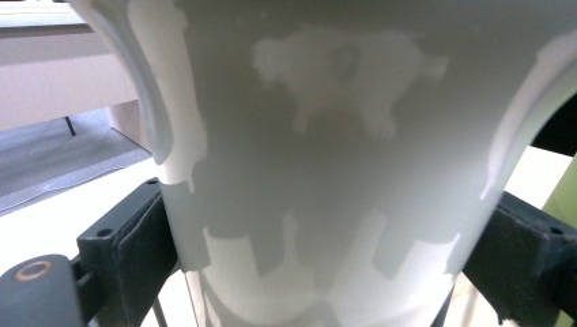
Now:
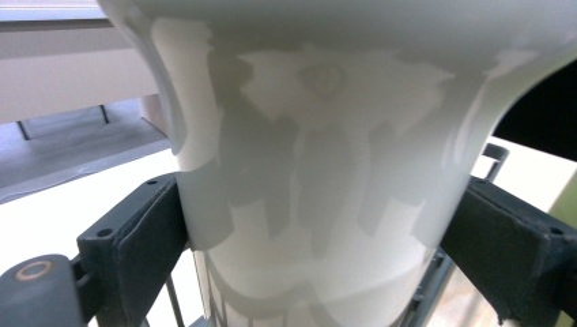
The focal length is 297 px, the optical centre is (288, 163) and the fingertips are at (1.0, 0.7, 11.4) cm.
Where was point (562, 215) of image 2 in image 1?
[561, 214]
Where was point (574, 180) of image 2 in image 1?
[571, 175]
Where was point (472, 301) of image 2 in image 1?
[471, 301]
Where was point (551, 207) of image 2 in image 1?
[546, 203]
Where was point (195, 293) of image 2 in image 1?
[187, 315]
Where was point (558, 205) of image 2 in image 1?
[554, 200]
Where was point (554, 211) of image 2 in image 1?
[551, 208]
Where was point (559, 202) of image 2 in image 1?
[555, 197]
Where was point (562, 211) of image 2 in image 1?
[559, 207]
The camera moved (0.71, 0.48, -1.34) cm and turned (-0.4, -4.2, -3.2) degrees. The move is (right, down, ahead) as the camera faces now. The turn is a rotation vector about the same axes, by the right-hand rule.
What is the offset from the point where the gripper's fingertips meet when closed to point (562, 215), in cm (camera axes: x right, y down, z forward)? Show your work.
Same point in image 1: (561, 214)
Lens distortion: small
Corrected for the turn = (561, 214) rotated by (0.4, 4.2, 3.2) degrees = (600, 232)
Disparity in x = 600 - 562 = 38 px
Pixels from centre = 600 - 288 = 312 px
Depth = (focal length * move right - pixels from centre * move ahead) / disparity = (297 * 0.71 - 312 * (-1.34)) / 38 = (210.87 - (-418.08)) / 38 = 628.95 / 38 = 16.6 cm
Right of the camera ~ 15.5 cm
Down from the camera ~ 3.0 cm
From the fingertips = (right, down, depth) - fingertips = (15.5, 3.0, 16.6) - (1.0, 0.7, 11.4) = (14.5, 2.3, 5.2) cm
Between the fingers? no
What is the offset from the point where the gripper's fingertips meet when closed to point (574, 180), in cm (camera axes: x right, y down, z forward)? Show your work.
Same point in image 1: (571, 175)
Lens distortion: small
Corrected for the turn = (571, 175) rotated by (0.4, 4.2, 3.2) degrees = (614, 191)
Disparity in x = 614 - 574 = 40 px
Pixels from centre = 614 - 288 = 326 px
Depth = (focal length * move right - pixels from centre * move ahead) / disparity = (297 * 0.71 - 326 * (-1.34)) / 40 = (210.87 - (-436.84)) / 40 = 647.71 / 40 = 16.2 cm
Right of the camera ~ 15.8 cm
Down from the camera ~ 0.9 cm
From the fingertips = (right, down, depth) - fingertips = (15.8, 0.9, 16.2) - (1.0, 0.7, 11.4) = (14.8, 0.2, 4.8) cm
Between the fingers? no
